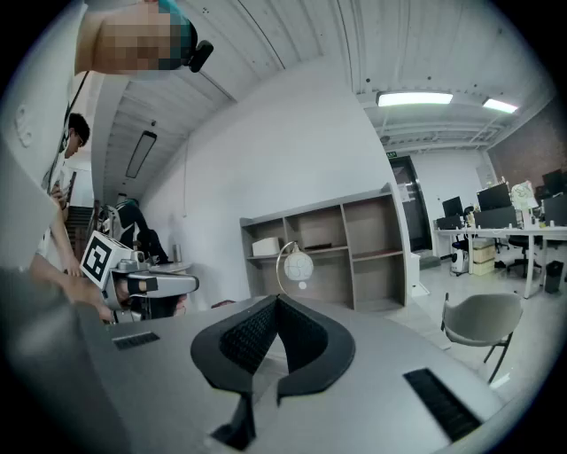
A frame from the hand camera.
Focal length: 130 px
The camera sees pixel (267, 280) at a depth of 94 centimetres.
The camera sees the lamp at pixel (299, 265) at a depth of 56 centimetres.
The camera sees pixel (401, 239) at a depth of 51 centimetres.
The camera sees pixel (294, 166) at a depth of 89 centimetres.
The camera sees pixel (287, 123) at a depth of 93 centimetres.
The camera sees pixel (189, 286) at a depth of 17 centimetres.
